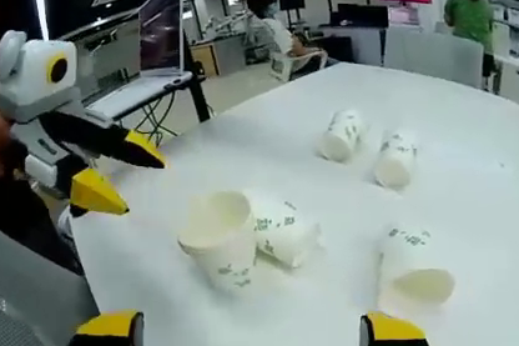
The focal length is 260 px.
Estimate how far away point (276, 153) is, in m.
0.496
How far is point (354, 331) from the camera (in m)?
0.208
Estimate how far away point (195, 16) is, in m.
5.278
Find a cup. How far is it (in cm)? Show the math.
Pixel: (216, 237)
Opposite edges: (179, 241), (255, 241)
Span in the image = 255 - 179 = 76 px
Physical span: about 6.8 cm
Depth = focal length * physical span / span in the image = 260 * 6.8 / 76 = 23.3 cm
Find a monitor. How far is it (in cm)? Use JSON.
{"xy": [161, 13], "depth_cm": 53.3}
